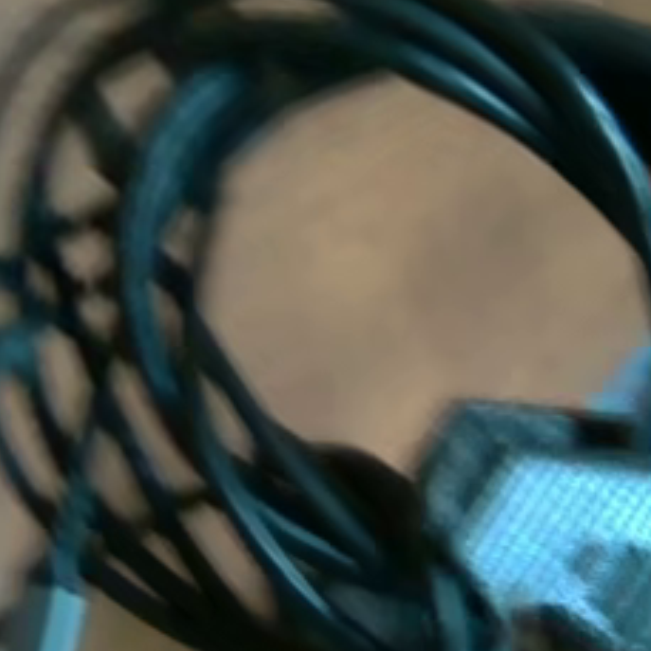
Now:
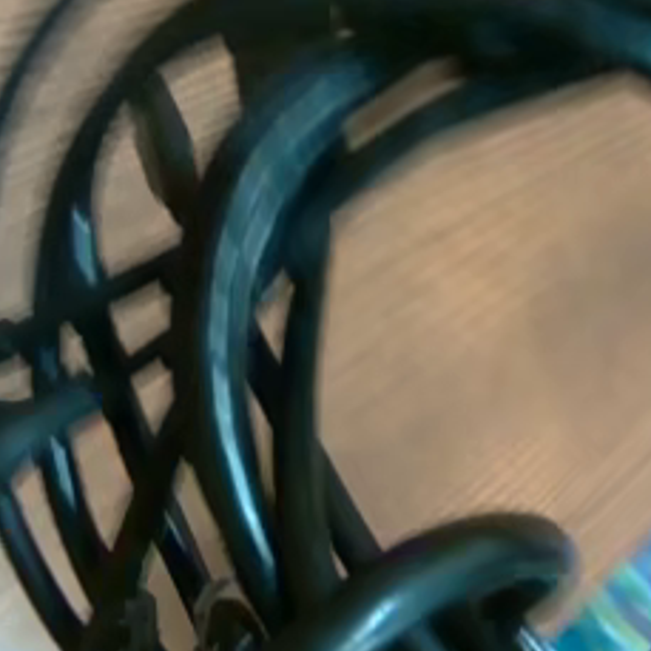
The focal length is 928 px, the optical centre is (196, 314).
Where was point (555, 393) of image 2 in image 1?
[432, 349]
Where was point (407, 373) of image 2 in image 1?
[297, 333]
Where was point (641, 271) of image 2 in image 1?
[506, 235]
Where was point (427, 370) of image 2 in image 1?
[315, 330]
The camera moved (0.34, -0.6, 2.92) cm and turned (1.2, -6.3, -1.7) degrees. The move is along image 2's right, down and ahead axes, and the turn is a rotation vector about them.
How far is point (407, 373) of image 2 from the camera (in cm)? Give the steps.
Same point in image 1: (297, 333)
Lens distortion: small
Without the rotation = (297, 333) rotated by (-1.2, 6.3, 1.7) degrees = (401, 358)
Shift in y = 358 - 373 = -15 px
Pixels from centre = 358 - 314 = 44 px
Depth = (focal length · move down - pixels from centre · move ahead) / shift = (928 · (-0.6) - 44 · 2.92) / (-15) = (-556.8 - 128.48) / (-15) = -685.28 / (-15) = 45.7 cm
